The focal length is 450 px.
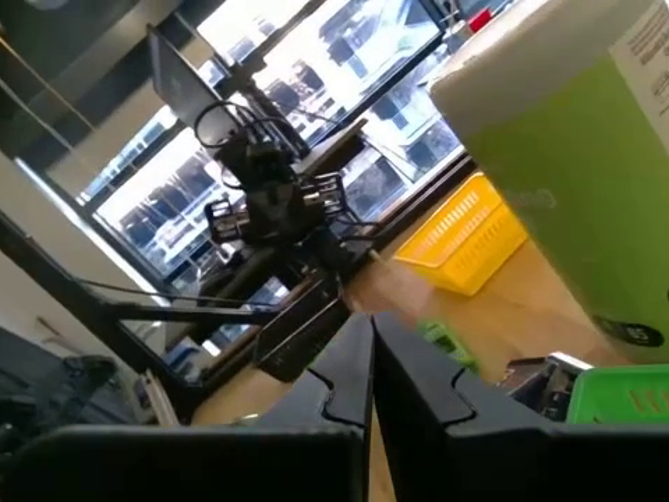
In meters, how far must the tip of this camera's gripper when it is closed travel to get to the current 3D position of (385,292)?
0.499

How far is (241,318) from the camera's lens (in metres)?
0.796

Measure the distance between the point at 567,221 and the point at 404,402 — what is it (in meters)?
0.191

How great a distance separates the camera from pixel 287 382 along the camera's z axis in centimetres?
59.8

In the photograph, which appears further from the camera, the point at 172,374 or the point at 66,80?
the point at 66,80

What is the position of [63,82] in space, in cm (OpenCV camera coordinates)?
(-212.3, -131.5, 346.9)

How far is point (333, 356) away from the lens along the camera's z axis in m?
0.078

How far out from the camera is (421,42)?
12.333 ft

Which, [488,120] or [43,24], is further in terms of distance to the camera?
[43,24]

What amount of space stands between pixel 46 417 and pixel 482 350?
2.799 feet

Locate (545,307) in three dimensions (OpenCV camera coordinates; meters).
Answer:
(0.173, 0.046, 0.366)

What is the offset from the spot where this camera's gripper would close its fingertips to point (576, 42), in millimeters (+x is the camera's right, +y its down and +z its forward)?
(89, -104, 73)

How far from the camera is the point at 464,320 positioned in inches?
16.95

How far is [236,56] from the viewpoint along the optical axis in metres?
3.667

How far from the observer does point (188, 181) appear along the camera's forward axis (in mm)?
3744

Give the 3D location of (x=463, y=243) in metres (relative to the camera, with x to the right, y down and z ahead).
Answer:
(0.128, -0.008, 0.446)

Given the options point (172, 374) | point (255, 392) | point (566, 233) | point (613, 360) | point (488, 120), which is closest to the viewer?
point (488, 120)

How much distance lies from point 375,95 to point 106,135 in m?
2.227

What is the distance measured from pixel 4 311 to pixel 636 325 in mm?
4016

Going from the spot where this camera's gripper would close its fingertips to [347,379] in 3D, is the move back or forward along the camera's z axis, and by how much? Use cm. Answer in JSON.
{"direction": "back", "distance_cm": 4.0}

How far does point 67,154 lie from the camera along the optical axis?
140.64 inches

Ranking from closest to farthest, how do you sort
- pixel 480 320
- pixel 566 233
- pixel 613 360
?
1. pixel 566 233
2. pixel 613 360
3. pixel 480 320

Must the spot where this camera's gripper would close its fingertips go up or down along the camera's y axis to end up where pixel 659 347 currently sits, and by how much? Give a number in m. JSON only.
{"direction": "down", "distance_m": 0.035}

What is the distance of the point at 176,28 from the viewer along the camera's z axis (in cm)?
357.5

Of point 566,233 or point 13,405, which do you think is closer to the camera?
point 566,233

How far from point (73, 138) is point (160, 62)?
261.2 cm

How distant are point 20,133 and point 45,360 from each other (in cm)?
179.3
